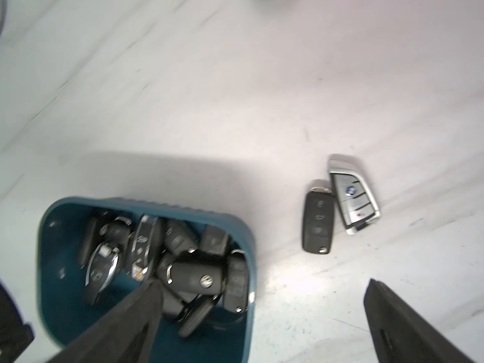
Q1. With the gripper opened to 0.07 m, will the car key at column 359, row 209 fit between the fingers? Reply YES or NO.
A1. YES

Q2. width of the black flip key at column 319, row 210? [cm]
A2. 3.2 cm

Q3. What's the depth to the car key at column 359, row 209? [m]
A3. 0.226 m

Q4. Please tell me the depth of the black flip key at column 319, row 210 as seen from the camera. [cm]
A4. 23.1 cm

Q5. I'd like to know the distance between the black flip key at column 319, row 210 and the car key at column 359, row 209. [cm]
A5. 4.2 cm

